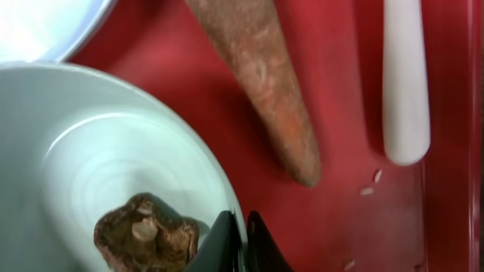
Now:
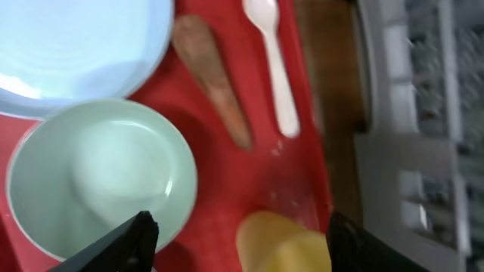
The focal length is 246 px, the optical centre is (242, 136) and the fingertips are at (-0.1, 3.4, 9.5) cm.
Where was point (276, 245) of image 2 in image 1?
out of view
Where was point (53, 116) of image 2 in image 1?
out of view
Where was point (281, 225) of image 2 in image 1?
out of view
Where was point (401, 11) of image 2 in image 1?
out of view
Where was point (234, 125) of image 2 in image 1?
[287, 138]
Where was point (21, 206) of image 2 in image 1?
out of view
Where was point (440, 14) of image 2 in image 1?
out of view
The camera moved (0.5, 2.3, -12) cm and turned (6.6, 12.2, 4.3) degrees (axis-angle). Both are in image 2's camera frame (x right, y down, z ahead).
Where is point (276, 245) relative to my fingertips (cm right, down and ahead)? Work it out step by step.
Same point in image 1: out of view, so can't triangulate
Estimated depth ≈ 16.9 cm
Right of the camera = (x - centre x) × depth / focal length = (276 - 242) × 16.9 / 246 = 2.3 cm
Down from the camera = (y - centre y) × depth / focal length = (245 - 136) × 16.9 / 246 = 7.5 cm
Offset = (right, down, depth) - fingertips = (2.3, 7.5, 16.9) - (-0.1, 3.4, 9.5) = (2.4, 4.1, 7.4) cm
Would closing now pinch that exact spot? no
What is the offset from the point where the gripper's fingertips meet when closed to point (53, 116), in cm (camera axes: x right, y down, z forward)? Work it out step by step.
Same point in image 1: out of view, so can't triangulate
Estimated depth ≈ 16.2 cm
Right of the camera ≈ -12.6 cm
Down from the camera ≈ -1.3 cm
Offset = (right, down, depth) - fingertips = (-12.6, -1.3, 16.2) - (-0.1, 3.4, 9.5) = (-12.5, -4.7, 6.7) cm
Would closing now pinch that exact spot? no
